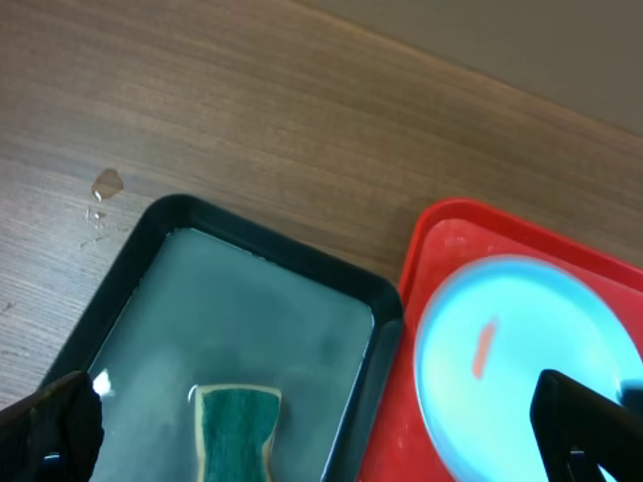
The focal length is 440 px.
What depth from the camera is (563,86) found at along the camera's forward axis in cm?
44.0

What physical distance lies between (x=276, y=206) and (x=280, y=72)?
0.447ft

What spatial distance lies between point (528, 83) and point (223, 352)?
0.399 m

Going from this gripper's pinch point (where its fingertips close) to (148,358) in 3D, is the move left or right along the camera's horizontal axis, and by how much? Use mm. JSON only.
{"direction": "left", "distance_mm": 114}

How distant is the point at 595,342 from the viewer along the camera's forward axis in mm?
347

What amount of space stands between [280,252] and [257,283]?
0.095 feet

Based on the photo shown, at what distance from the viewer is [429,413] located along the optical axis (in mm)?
307

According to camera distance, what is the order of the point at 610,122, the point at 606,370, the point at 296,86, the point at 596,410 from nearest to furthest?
the point at 596,410
the point at 606,370
the point at 296,86
the point at 610,122

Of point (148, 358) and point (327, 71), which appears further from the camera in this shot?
point (327, 71)

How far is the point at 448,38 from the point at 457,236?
8.20 inches

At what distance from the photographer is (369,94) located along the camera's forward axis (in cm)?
40.8

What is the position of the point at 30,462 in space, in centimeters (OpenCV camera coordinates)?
(-5.1, 3.9, 7.4)

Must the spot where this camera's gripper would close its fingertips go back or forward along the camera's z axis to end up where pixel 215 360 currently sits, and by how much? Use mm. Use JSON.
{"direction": "forward", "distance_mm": 200}

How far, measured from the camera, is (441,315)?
0.336 m

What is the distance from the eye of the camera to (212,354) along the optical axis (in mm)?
296

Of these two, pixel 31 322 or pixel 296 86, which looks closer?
pixel 31 322

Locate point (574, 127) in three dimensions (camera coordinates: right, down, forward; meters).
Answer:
(0.258, -0.116, 0.444)

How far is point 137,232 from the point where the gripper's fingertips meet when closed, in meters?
0.223

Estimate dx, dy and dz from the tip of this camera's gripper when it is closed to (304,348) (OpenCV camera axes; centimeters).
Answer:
(-1.0, 4.3, 21.4)

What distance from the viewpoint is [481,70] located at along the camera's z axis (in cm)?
44.7

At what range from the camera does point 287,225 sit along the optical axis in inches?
13.52

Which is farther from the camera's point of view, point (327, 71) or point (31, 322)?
point (327, 71)

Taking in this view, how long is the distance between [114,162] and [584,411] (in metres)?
0.344

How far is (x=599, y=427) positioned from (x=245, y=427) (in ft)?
0.738

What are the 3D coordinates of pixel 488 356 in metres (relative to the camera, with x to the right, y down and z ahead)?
(0.127, 0.089, 0.332)

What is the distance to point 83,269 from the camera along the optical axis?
0.988 feet

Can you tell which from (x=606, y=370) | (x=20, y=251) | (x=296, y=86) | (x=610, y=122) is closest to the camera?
(x=20, y=251)
